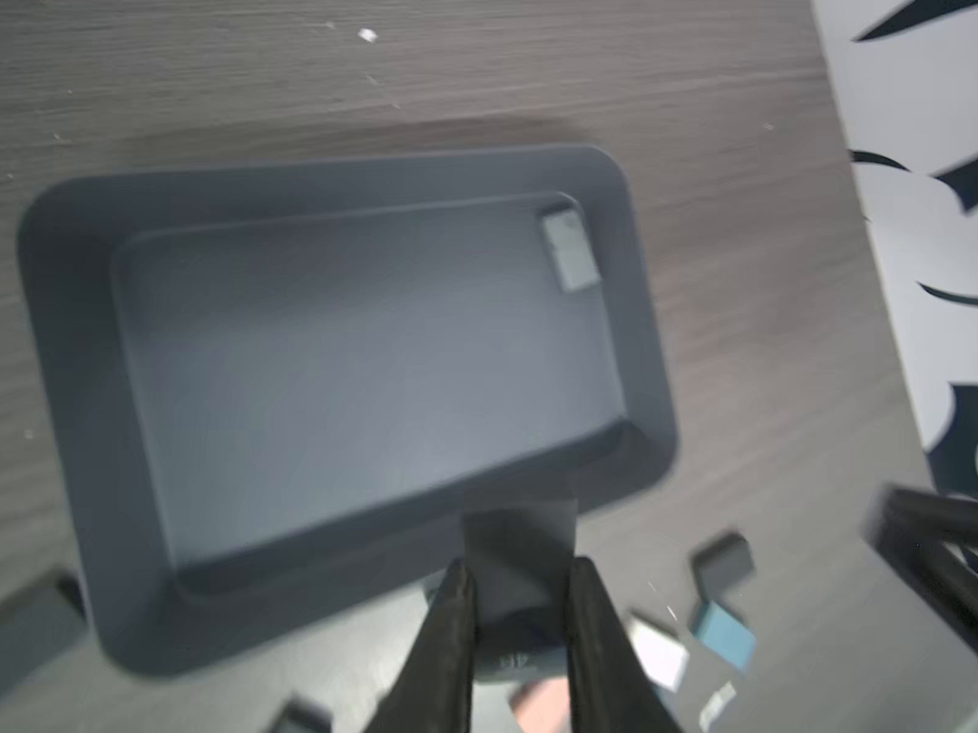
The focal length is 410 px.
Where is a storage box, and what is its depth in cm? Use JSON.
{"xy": [69, 382], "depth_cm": 16.2}
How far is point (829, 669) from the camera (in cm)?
32.7
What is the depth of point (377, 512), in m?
0.22
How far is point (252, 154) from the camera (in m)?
0.21
